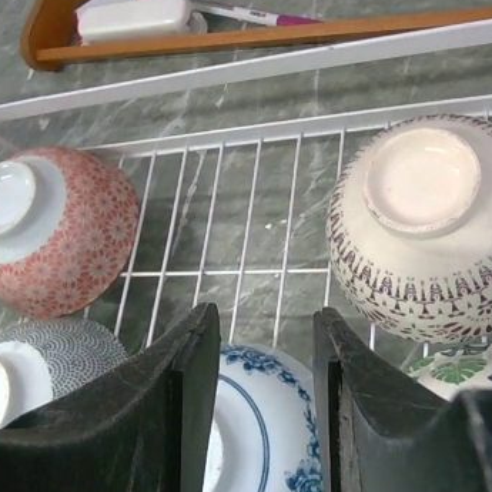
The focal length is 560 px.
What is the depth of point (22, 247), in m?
0.319
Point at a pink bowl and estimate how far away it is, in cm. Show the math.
Location: (50, 216)
Endpoints: (9, 304), (84, 153)
Size in the image = √((84 - 9)² + (304 - 153)²) = 169 px
Physical size ≈ 10.2 cm
Distance = focal length × physical size / size in the image = 560 × 10.2 / 169 = 33.8 cm
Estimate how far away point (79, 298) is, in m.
0.341
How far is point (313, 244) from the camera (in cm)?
35.7
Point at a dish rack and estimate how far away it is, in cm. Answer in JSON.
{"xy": [297, 280], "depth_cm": 35.3}
